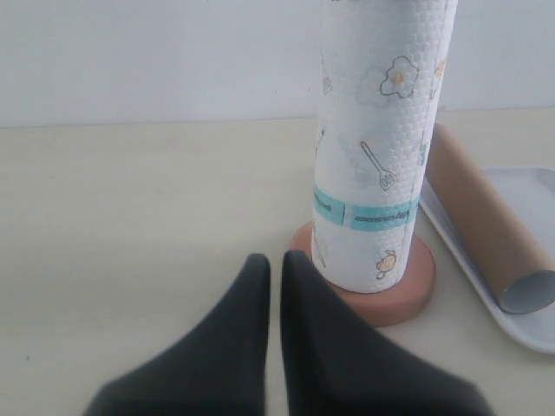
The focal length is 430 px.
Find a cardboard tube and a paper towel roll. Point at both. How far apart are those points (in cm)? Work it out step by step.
Cardboard tube: at (515, 266), depth ≈ 33.5 cm
Paper towel roll: at (386, 47), depth ≈ 22.3 cm
Gap across the image ≈ 18.6 cm
Depth gap = 33.5 − 22.3 = 11.2 cm
Distance = √(gap across the image² + depth gap²) = √(18.6² + 11.2²) = 21.7 cm
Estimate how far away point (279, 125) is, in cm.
66.9
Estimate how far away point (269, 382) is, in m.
0.301
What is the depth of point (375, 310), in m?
0.338
